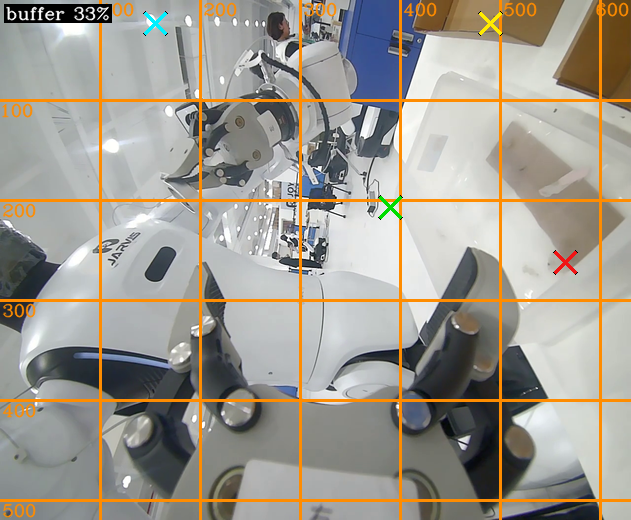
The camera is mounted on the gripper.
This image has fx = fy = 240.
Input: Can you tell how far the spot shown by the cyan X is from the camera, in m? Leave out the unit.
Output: 3.21
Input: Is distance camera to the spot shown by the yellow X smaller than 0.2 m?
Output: no
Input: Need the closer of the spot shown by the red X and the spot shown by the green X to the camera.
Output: spot shown by the red X
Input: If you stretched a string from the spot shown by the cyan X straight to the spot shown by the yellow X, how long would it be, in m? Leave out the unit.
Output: 5.08
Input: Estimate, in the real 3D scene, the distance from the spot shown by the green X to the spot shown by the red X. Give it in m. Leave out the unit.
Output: 2.03
